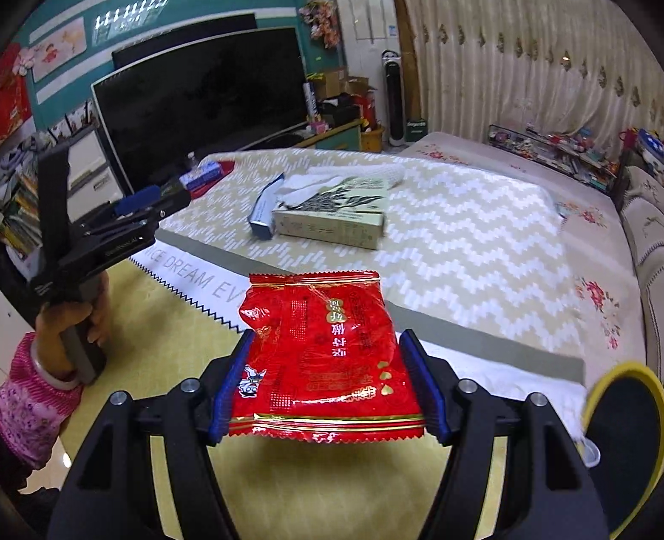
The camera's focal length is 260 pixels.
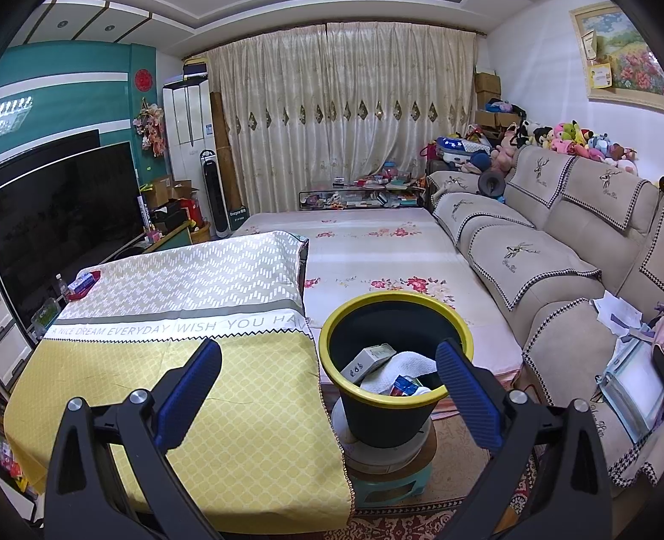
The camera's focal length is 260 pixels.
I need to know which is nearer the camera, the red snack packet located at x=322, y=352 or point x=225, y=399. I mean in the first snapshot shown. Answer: point x=225, y=399
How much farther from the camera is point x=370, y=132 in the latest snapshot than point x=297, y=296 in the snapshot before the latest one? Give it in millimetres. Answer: 2355
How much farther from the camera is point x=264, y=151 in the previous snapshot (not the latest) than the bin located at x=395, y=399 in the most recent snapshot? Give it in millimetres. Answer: 147
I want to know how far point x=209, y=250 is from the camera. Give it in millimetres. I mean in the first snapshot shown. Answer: 279
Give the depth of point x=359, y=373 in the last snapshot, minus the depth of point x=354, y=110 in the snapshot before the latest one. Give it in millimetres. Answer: -1408
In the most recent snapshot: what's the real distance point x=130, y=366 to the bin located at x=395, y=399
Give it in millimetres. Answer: 352
